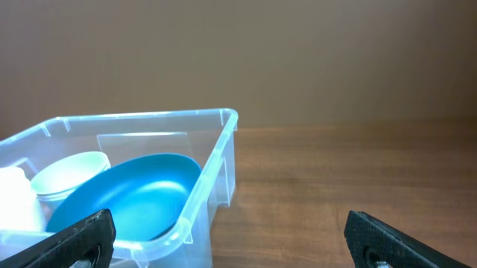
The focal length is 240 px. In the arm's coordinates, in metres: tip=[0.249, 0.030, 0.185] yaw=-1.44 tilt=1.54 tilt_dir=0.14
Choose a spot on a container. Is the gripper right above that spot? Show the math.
Container: at (212, 161)
Where the gripper would land: below the image
Error right in the image ≈ -0.031 m
Error up in the image ≈ 0.136 m
Image right, in the arm's axes = (cos(yaw), sin(yaw)) = (cos(-1.44), sin(-1.44)) = (0.130, -0.991)
Image up, in the arm's axes = (-sin(yaw), cos(yaw)) = (0.991, 0.130)
Move = error right × image right + error up × image up = -0.031 × (0.130, -0.991) + 0.136 × (0.991, 0.130) = (0.131, 0.048) m
Goal = tip + move = (0.249, 0.030) + (0.131, 0.048) = (0.380, 0.078) m
Length of the move = √(0.131² + 0.048²) = 0.140 m
Lined up (within 0.02 m)? 0.140 ≥ 0.02, so no
